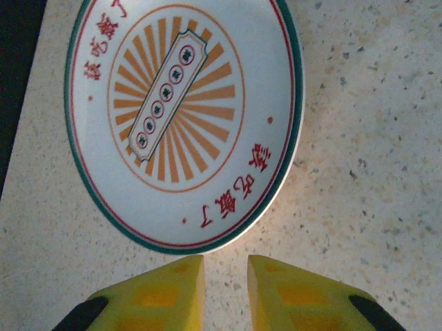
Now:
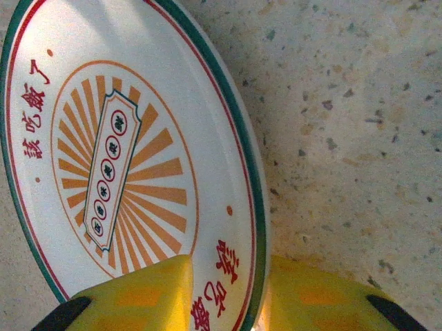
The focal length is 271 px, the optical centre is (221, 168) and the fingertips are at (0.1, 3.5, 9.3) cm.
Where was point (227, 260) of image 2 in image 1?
[260, 157]
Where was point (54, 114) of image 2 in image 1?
[122, 44]
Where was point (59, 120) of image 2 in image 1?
[126, 49]
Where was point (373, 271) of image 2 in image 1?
[354, 166]
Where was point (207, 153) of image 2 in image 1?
[260, 80]
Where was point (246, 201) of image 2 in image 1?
[287, 112]
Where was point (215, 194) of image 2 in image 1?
[260, 110]
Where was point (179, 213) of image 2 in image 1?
[224, 127]
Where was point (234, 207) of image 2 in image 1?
[275, 118]
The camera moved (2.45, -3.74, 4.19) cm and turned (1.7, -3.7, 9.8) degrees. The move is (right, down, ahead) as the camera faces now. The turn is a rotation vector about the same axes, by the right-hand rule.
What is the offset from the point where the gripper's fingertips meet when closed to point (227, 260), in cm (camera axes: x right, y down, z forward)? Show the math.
Same point in image 1: (260, 157)
Lens distortion: small
Corrected for the turn = (260, 157) rotated by (-1.7, 3.7, -9.8) degrees = (276, 157)
Disparity in y = 157 - 260 = -103 px
Pixels from centre = 157 - 168 = -11 px
Depth = (focal length · move down - pixels from centre · move ahead) / disparity = (271 · (-3.74) - (-11) · 4.19) / (-103) = (-1013.54 - (-46.09)) / (-103) = -967.45 / (-103) = 9.4 cm
Right of the camera = (x - centre x) · depth / focal length = (227 - 221) · 9.4 / 271 = 0.2 cm
Down from the camera = (y - centre y) · depth / focal length = (260 - 168) · 9.4 / 271 = 3.2 cm
Offset = (right, down, depth) - fingertips = (0.2, 3.2, 9.4) - (0.1, 3.5, 9.3) = (0.1, -0.3, 0.1) cm
Would closing now pinch that exact spot? yes
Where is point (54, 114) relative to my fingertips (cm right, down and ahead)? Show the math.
Same point in image 1: (122, 44)
Lens distortion: small
Corrected for the turn = (122, 44) rotated by (-1.7, 3.7, -9.8) degrees = (124, 73)
Disparity in x = 124 - 54 = 70 px
Pixels from centre = 124 - 221 = -97 px
Depth = (focal length · move right - pixels from centre · move ahead) / disparity = (271 · 2.45 - (-97) · 4.19) / 70 = (663.95 - (-406.43)) / 70 = 1070.38 / 70 = 15.3 cm
Right of the camera ≈ -9.6 cm
Down from the camera ≈ -3.1 cm
Offset = (right, down, depth) - fingertips = (-9.6, -3.1, 15.3) - (0.1, 3.5, 9.3) = (-9.7, -6.6, 6.0) cm
Would closing now pinch that exact spot? no
